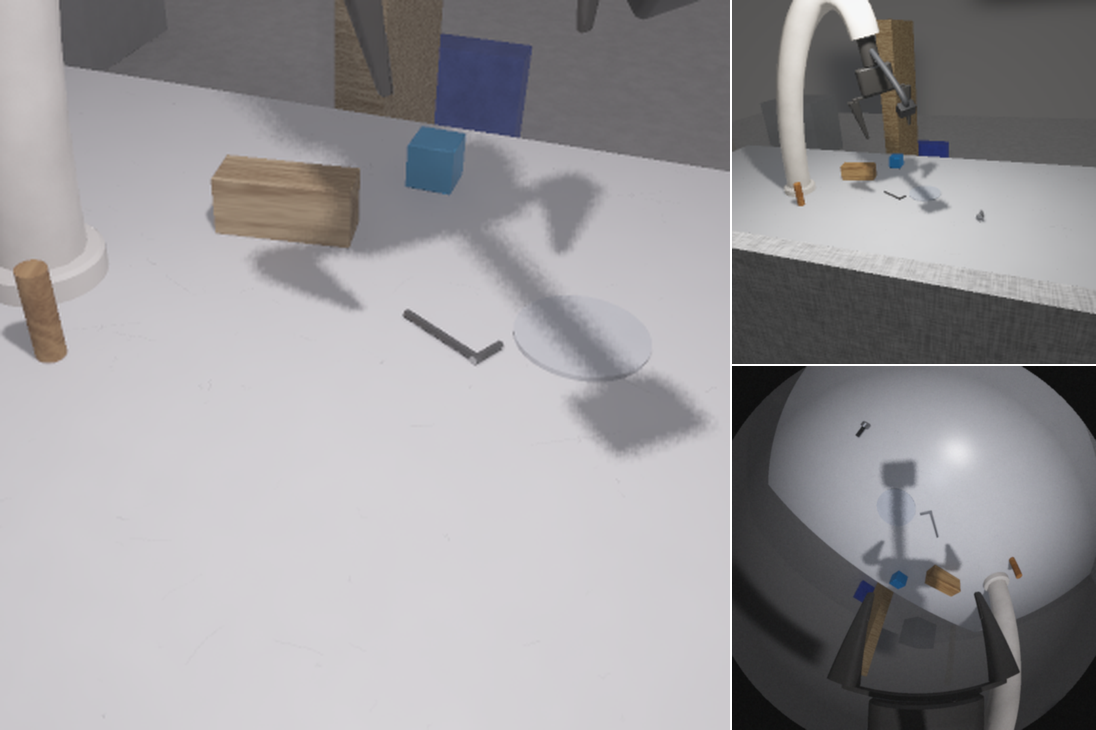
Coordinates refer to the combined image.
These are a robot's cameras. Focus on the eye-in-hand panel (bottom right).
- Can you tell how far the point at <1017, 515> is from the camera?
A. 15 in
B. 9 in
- B
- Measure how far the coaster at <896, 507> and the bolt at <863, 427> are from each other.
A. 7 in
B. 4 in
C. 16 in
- A
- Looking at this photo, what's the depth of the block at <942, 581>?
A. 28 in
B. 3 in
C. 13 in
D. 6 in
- C
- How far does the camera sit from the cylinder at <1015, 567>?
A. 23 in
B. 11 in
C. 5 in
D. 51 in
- B
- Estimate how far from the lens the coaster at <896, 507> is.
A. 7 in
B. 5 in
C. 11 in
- C
